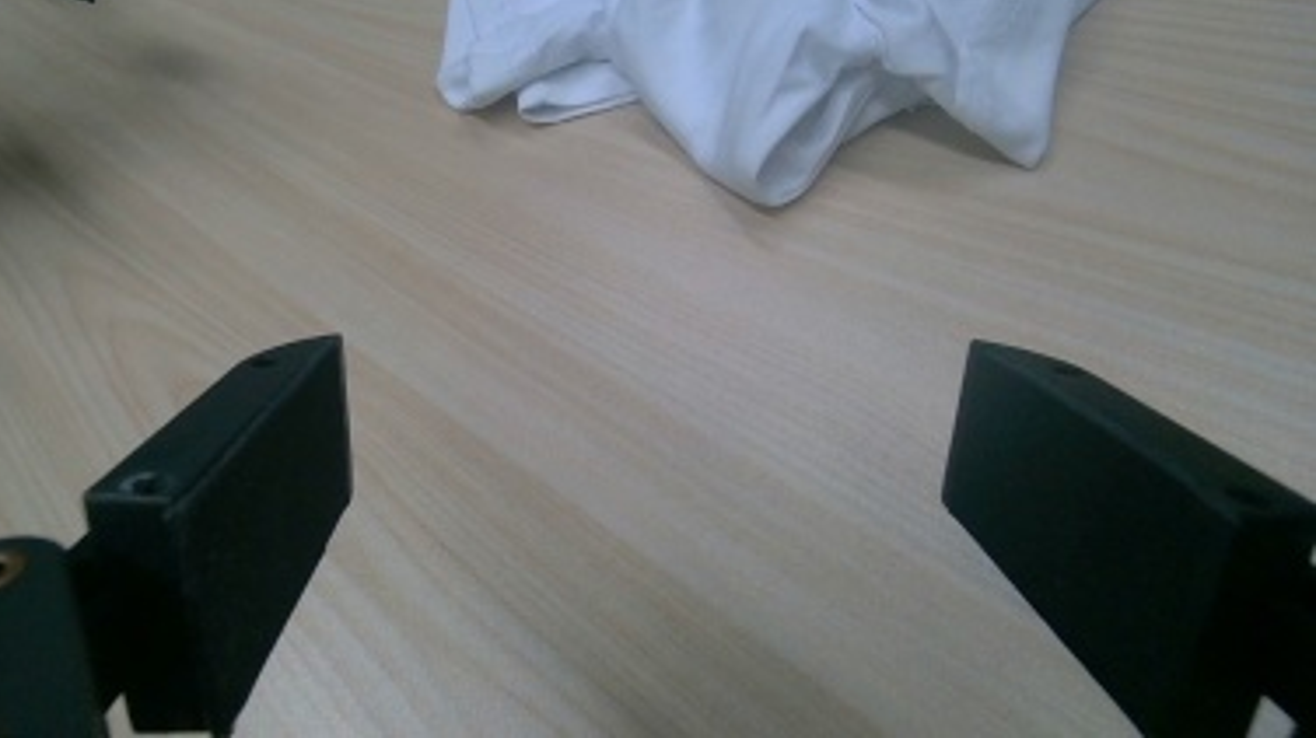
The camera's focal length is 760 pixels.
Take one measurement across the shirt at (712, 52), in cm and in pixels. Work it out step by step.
Real size ~ 19.0 cm
Opposite edges: (442, 52), (1062, 52)
Size in pixels = 1062 - 442 = 620 px
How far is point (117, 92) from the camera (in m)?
0.317
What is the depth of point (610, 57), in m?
0.236
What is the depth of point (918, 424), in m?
0.150
